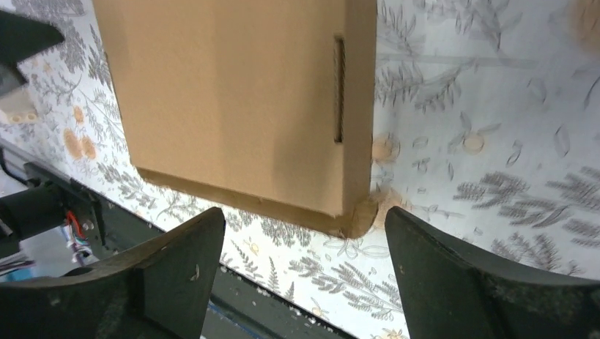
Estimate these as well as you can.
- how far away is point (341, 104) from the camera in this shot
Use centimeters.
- Roughly 15.3 cm
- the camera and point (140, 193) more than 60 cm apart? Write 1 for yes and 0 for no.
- 0
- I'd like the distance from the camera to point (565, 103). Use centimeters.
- Roughly 13.1 cm
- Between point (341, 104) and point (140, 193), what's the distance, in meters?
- Roughly 0.280 m
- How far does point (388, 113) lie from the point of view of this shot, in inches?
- Roughly 6.8 in
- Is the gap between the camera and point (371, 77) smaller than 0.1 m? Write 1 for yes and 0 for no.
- 0
